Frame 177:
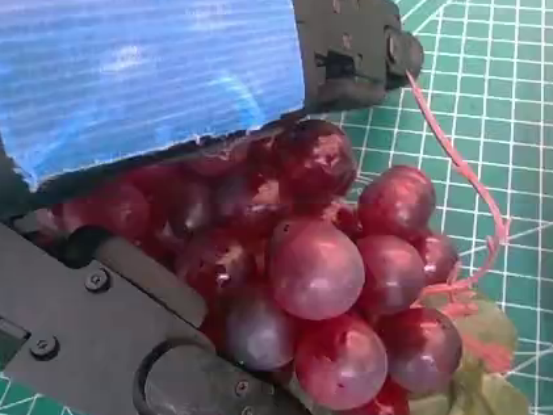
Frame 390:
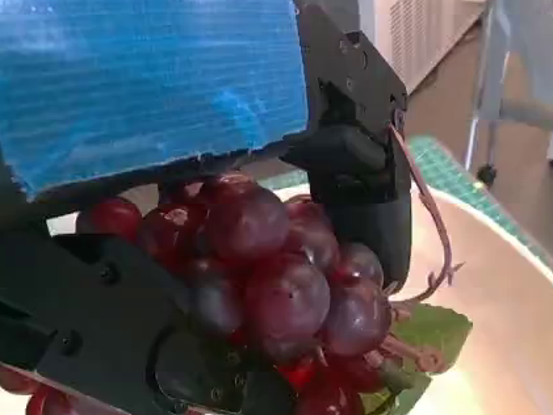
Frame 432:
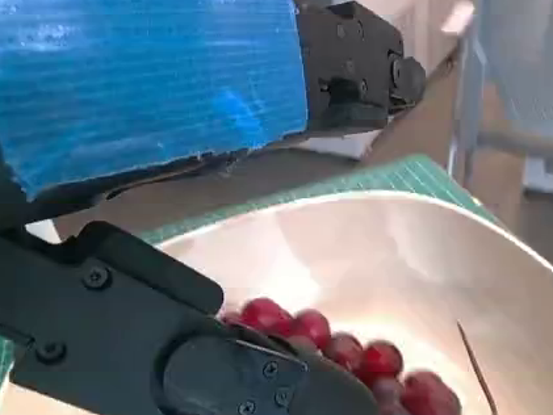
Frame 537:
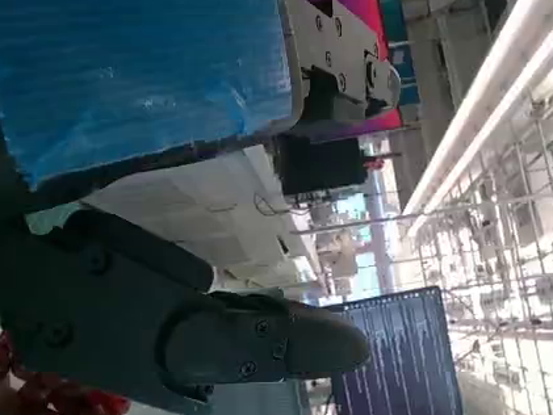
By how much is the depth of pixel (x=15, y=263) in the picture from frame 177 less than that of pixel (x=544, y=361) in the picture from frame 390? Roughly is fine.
135 millimeters
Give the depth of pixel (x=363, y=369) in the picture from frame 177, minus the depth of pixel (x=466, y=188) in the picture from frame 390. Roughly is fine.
-254 millimeters
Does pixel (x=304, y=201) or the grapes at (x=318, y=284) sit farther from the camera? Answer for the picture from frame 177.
pixel (x=304, y=201)
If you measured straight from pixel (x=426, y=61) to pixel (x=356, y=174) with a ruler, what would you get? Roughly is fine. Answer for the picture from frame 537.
approx. 3130 millimeters
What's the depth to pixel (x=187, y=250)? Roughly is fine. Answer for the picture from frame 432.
approx. 274 millimeters
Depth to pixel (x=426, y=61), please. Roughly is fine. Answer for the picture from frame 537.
approx. 5124 millimeters
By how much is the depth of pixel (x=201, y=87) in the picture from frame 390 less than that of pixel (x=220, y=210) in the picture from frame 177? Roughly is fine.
49 millimeters
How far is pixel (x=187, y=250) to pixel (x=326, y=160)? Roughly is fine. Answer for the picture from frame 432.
approx. 1839 millimeters
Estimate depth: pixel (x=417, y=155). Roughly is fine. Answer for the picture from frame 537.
approx. 5210 millimeters
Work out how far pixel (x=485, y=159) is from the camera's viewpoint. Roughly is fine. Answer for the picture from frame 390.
approx. 1772 millimeters
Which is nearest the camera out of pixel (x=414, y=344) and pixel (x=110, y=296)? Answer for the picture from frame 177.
pixel (x=110, y=296)
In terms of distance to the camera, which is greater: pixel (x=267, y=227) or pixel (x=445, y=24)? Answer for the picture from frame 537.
pixel (x=445, y=24)
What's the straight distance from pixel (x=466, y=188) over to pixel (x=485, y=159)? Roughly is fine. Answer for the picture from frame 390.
approx. 1542 millimeters
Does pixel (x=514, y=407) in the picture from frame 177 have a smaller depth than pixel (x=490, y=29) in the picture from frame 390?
yes
